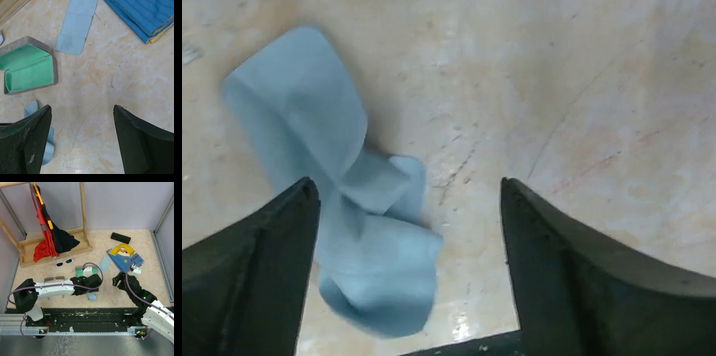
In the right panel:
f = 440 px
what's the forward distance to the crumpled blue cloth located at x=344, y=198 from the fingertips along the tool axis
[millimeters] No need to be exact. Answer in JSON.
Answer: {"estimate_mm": 17}
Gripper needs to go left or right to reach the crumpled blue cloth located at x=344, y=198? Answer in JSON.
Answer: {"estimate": "left"}
